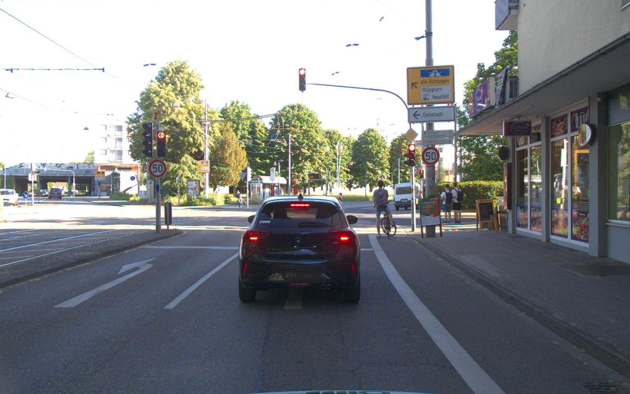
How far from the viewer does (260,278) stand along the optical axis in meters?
6.92

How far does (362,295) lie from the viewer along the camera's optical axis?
7556 mm

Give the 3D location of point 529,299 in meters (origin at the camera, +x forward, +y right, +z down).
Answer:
(7.06, 2.79, 1.34)

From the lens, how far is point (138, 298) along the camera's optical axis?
7446mm

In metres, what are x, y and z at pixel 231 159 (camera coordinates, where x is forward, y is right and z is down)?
(62.51, -10.44, -3.84)

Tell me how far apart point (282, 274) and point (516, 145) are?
12.3m

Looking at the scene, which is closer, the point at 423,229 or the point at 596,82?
the point at 596,82

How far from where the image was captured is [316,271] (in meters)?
6.91

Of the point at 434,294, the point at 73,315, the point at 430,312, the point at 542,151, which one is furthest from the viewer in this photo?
the point at 542,151

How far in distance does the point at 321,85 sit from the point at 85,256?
12186 millimetres

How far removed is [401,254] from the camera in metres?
12.8

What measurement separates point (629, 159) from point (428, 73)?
8003mm

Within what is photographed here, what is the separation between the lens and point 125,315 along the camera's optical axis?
650cm

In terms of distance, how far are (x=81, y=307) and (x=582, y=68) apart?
26.9 feet

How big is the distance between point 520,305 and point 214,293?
14.4ft

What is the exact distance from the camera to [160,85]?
5811cm

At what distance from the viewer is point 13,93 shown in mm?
33941

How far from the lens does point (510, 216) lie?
55.9 ft

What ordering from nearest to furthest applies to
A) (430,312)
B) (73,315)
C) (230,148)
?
(73,315) < (430,312) < (230,148)

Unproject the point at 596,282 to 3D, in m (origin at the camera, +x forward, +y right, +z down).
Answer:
(7.84, 4.10, 1.25)

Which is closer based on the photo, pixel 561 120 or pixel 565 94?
pixel 565 94

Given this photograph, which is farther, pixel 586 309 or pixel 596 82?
pixel 596 82

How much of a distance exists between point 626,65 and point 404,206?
37.0 m
